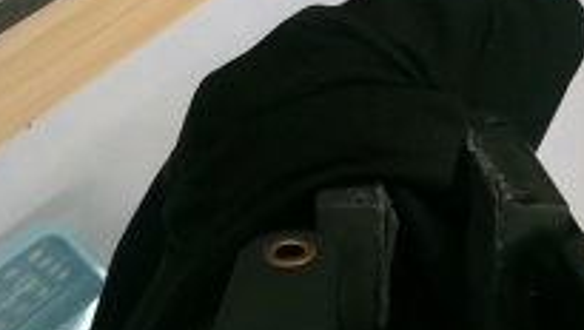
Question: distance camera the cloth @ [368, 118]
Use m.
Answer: About 0.095 m from the camera.

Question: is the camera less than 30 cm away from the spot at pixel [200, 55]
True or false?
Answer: False

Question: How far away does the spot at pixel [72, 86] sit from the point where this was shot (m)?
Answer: Maybe 0.519 m.

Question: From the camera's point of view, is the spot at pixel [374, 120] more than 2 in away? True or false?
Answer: True

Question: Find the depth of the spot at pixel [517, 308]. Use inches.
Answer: 3.2 in, roughly.

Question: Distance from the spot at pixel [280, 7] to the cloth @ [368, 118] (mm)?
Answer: About 455 mm.

